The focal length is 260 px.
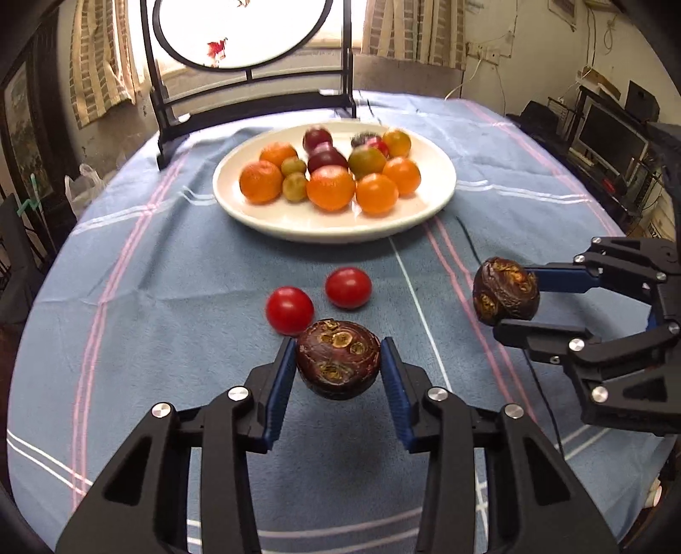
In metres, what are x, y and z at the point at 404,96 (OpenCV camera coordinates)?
(0.183, -0.494, 0.560)

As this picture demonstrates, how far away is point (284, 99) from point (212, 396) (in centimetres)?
45.6

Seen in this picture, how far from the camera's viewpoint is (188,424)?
6.5 centimetres

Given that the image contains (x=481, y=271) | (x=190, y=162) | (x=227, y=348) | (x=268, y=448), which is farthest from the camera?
(x=190, y=162)

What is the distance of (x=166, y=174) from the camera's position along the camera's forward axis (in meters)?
0.317

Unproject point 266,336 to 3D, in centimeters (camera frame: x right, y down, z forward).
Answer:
(-4.6, 3.7, 16.3)

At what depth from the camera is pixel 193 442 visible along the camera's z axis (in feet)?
0.204

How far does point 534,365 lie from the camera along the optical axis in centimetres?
14.3

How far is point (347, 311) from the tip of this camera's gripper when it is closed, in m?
0.048

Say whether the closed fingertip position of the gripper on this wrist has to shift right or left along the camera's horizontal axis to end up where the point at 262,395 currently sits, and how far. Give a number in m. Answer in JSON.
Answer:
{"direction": "left", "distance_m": 0.024}

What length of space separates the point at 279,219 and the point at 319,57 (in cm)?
101.0

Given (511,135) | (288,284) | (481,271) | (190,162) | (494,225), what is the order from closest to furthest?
(481,271) < (288,284) < (494,225) < (190,162) < (511,135)

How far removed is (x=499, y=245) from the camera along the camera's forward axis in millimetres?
210

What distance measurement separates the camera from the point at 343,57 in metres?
0.325

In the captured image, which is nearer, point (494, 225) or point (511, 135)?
point (494, 225)

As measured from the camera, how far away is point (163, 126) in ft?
1.080

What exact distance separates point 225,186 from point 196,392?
19.4 cm

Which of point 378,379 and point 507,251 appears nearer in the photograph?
point 378,379

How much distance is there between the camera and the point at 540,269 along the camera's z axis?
0.402 ft

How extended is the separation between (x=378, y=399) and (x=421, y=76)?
4.079ft

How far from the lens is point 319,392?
0.106 metres

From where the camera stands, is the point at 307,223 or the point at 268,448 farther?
the point at 307,223

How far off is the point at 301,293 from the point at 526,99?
1.570 m

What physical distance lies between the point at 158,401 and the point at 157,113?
45.1 centimetres

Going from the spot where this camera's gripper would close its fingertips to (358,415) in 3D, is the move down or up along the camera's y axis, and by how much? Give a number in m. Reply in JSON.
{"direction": "down", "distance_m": 0.041}

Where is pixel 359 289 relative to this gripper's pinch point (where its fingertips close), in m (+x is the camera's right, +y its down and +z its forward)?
(0.014, -0.029, 0.033)

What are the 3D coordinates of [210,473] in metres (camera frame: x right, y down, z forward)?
(-0.030, 0.045, 0.044)
